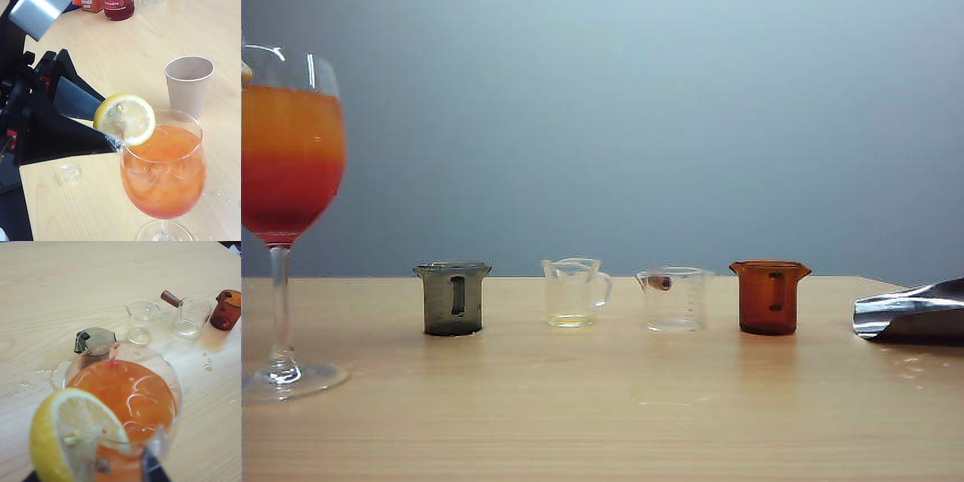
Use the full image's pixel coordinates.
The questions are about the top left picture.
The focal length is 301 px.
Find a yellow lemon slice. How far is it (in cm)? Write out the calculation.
Location: (126, 118)
Edges: (102, 103), (152, 133)
Apparent span = √((152 − 102)² + (133 − 103)²) = 58 px
Physical span ≈ 4.9 cm
Depth = focal length × physical span / apparent span = 301 × 4.9 / 58 = 25.4 cm
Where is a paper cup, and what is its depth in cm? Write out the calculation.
Location: (188, 83)
Edges: (166, 77), (205, 89)
Apparent span = √((205 − 166)² + (89 − 77)²) = 41 px
Physical span ≈ 6.5 cm
Depth = focal length × physical span / apparent span = 301 × 6.5 / 41 = 47.7 cm
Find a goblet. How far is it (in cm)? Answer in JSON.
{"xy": [163, 164], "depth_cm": 23.3}
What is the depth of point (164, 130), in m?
0.260
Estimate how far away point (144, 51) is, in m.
0.732
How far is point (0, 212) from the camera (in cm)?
135.9
